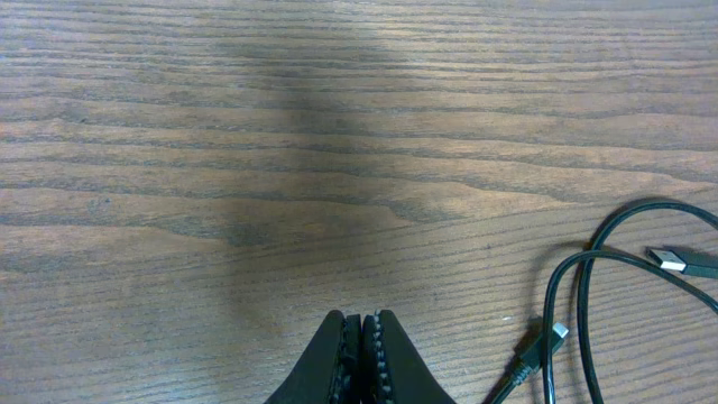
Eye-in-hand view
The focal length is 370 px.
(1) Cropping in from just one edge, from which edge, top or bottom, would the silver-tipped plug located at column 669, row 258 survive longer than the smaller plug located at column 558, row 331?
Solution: Bottom
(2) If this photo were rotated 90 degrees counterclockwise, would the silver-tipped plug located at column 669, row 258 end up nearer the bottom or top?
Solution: Top
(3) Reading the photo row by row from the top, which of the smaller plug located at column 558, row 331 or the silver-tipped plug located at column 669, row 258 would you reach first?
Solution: The silver-tipped plug
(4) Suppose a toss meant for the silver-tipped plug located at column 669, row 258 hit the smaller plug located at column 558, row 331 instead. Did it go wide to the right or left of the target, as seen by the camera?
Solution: Left
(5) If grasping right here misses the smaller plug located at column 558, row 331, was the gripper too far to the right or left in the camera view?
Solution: Left
